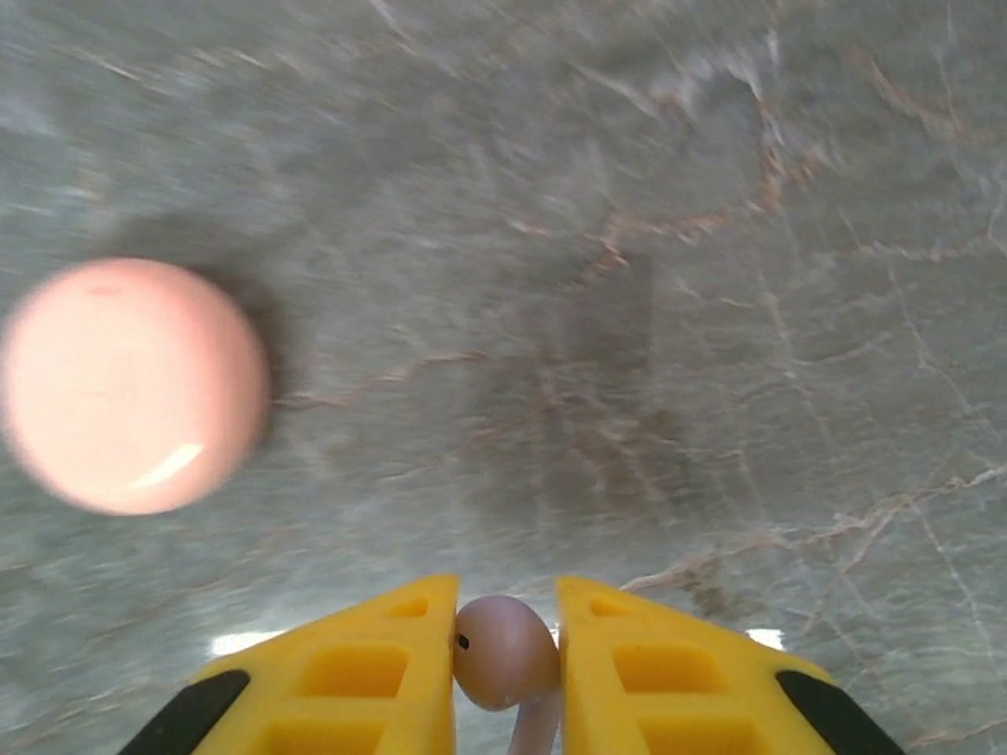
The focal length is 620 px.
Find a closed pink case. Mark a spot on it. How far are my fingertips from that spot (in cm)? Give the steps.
Where the fingertips would meet: at (512, 603), depth ≈ 9.3 cm
Closed pink case: at (129, 386), depth ≈ 10.9 cm
Ahead = object depth - fingertip depth = 10.9 - 9.3 = 1.6 cm
Right of the fingertips ≈ -6.8 cm
Down from the fingertips ≈ -3.3 cm
Straight-line distance = √(ahead² + right² + down²) = √(1.6² + (-6.8)² + (-3.3)²) = 7.7 cm
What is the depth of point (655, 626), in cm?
7.2
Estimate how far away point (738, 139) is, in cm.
11.4
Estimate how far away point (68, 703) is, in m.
0.14
